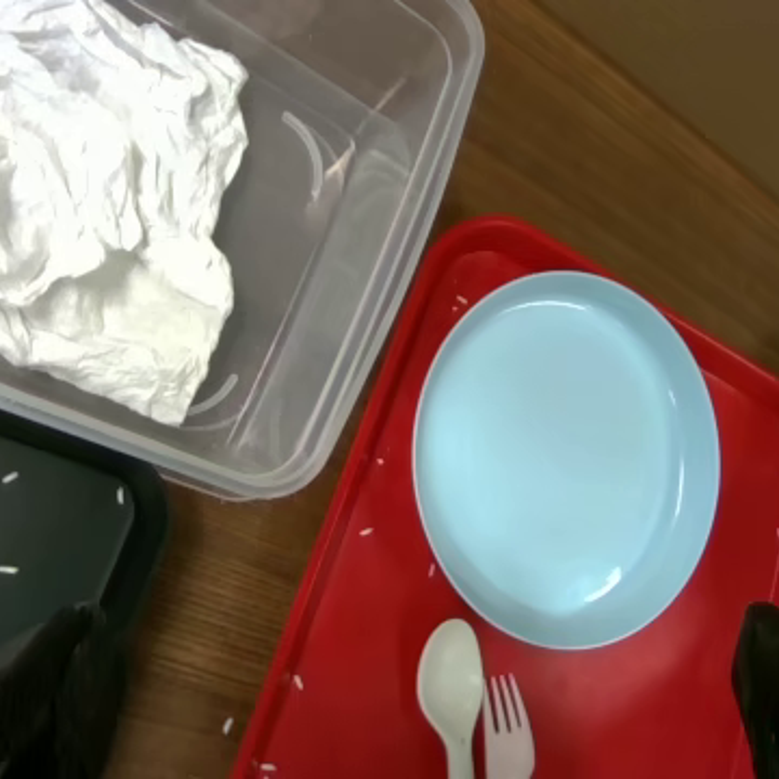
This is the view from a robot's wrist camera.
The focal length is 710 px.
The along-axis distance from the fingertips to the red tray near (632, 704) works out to 18.8 cm.
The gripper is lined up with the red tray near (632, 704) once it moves 10.7 cm to the right and 23.8 cm down.
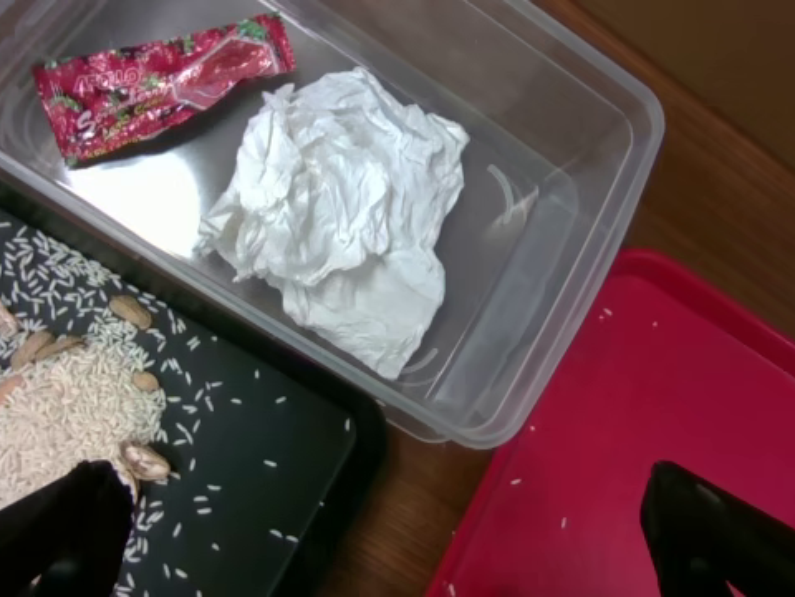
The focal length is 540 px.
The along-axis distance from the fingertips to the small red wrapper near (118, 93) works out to 23.7 cm.
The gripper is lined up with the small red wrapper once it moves 14.5 cm to the left and 4.5 cm up.
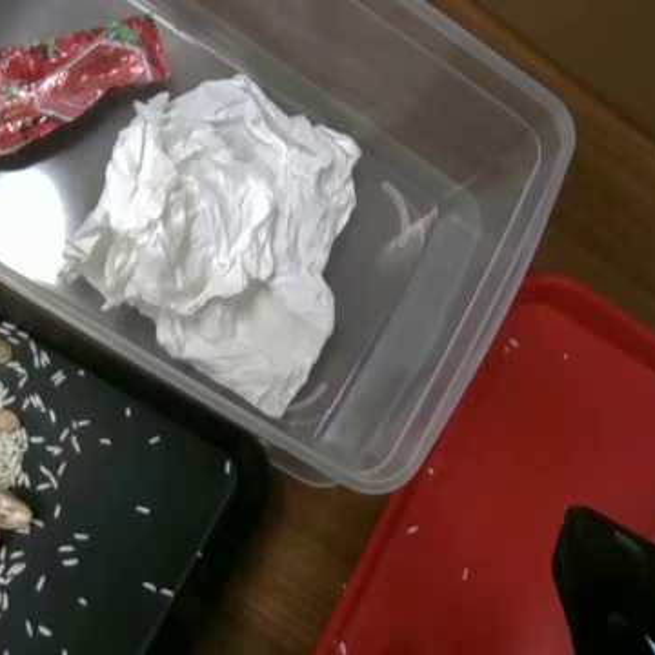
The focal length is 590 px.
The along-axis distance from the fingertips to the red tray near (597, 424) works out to 21.2 cm.
